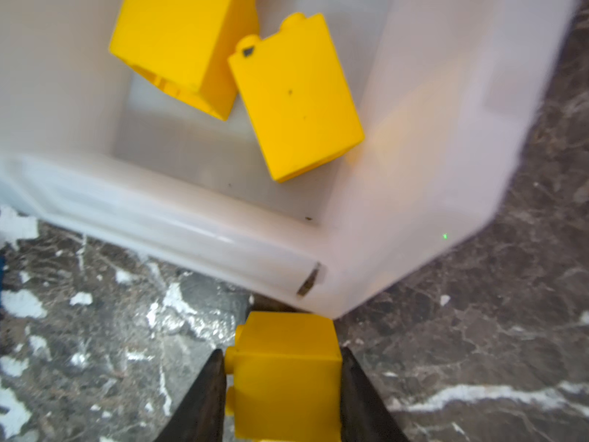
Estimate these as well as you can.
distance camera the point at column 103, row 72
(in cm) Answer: Around 9.0cm.
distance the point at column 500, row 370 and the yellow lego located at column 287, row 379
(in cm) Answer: About 10.9cm apart.
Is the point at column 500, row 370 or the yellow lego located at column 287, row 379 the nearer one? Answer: The yellow lego located at column 287, row 379 sits closer.
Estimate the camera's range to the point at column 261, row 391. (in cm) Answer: The depth is 8.7cm.
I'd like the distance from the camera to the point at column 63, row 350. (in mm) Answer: Its depth is about 120mm.
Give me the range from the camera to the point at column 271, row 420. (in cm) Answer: It's 8.8cm away.
